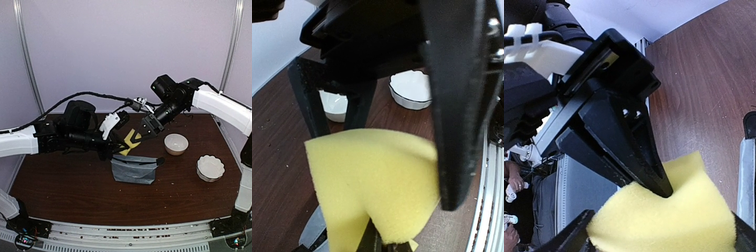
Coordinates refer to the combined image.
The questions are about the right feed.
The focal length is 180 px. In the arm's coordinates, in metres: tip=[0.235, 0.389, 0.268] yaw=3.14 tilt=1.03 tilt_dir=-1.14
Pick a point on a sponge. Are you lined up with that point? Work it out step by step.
Sponge: pixel (667, 221)
Spot straight below the gripper: (656, 220)
Gap right in the image ≈ 0.015 m
Gap up in the image ≈ 0.000 m
Image right, in the arm's axes = (cos(yaw), sin(yaw)) = (cos(3.14), sin(3.14)) = (-1.000, 0.002)
Image up, in the arm's axes = (-sin(yaw), cos(yaw)) = (-0.002, -1.000)
Move = gap right * image right + gap up * image up = 0.015 * (-1.000, 0.002) + 0.000 * (-0.002, -1.000) = (-0.015, 0.000) m
Target = tip + move = (0.235, 0.389) + (-0.015, 0.000) = (0.220, 0.389) m
Distance to move = sqrt((-0.015)^2 + 0.000^2) = 0.015 m
Lined up (within 0.02 m)? 0.015 < 0.02, so yes
